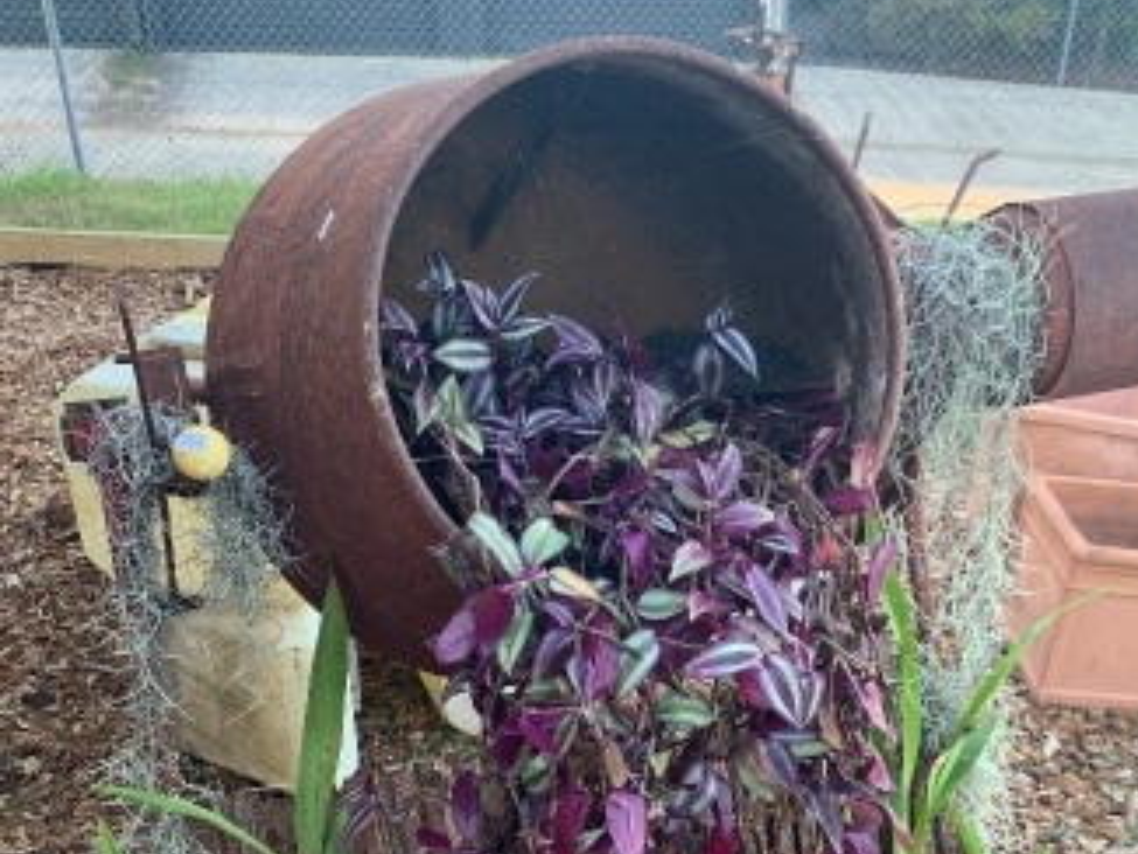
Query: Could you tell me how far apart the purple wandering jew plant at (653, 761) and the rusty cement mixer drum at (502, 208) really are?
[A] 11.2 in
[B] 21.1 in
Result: B
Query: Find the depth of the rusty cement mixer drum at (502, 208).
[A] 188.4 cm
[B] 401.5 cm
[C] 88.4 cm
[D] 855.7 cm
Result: A
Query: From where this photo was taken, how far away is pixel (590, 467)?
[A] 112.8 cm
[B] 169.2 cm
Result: B
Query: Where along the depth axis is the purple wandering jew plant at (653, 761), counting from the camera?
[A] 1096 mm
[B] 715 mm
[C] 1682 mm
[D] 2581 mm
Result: C
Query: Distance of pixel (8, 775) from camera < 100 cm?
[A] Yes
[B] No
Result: B
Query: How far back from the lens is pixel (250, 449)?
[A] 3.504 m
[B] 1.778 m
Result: B
